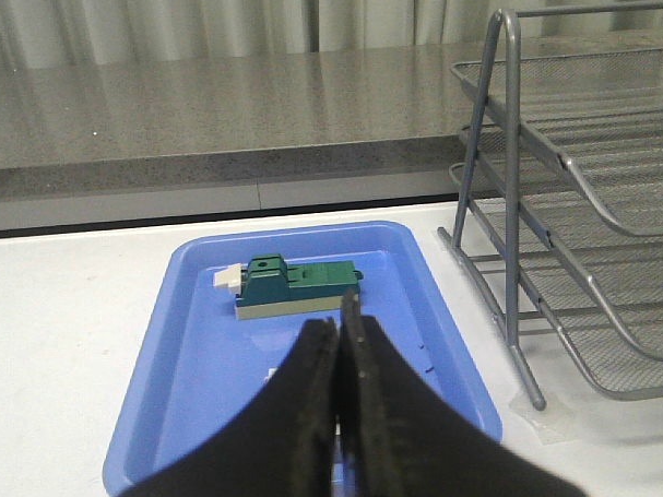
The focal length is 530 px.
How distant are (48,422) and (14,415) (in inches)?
1.27

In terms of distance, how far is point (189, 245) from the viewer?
0.59 m

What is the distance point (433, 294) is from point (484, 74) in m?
0.20

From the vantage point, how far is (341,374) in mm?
111

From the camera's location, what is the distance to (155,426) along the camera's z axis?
1.328ft

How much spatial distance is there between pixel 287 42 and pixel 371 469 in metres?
1.27

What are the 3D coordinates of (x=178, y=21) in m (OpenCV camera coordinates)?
(-0.341, -0.507, 1.189)

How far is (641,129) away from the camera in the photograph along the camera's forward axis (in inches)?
18.82

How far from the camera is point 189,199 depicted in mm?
699

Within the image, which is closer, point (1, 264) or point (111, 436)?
point (111, 436)

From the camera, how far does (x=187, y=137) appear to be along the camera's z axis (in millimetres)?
724

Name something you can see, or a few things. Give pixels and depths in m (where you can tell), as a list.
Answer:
- rack (600,275)
- blue tray (194,364): 0.473 m
- green block (295,288): 0.511 m

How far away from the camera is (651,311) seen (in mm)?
468

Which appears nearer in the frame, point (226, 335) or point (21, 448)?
point (21, 448)

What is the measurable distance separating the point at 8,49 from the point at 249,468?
56.18 inches

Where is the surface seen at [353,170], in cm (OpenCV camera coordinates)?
(2.8, -10.1, 69.3)

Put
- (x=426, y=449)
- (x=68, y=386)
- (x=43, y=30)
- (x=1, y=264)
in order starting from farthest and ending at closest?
(x=43, y=30)
(x=1, y=264)
(x=68, y=386)
(x=426, y=449)

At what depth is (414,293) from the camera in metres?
0.52
